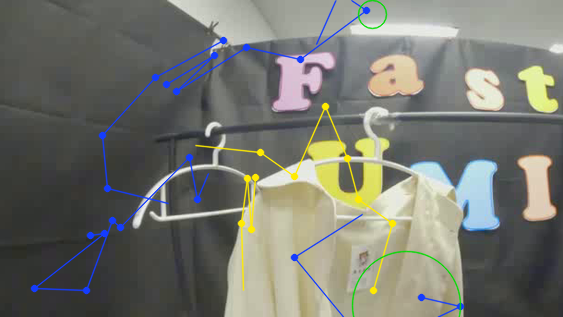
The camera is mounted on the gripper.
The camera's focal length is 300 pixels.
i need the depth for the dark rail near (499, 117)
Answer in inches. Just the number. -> 15.8
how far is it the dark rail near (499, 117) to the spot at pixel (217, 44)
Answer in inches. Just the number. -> 65.2
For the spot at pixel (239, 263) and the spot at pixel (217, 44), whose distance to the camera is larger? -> spot at pixel (217, 44)
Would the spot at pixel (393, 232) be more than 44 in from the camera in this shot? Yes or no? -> No
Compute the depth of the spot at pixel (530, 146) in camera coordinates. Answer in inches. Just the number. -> 31.5
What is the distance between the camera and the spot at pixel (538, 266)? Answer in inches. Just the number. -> 27.2
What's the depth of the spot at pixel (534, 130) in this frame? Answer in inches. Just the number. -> 31.4
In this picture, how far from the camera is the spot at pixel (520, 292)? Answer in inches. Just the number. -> 27.5
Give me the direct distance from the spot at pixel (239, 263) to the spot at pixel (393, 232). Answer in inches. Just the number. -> 10.8
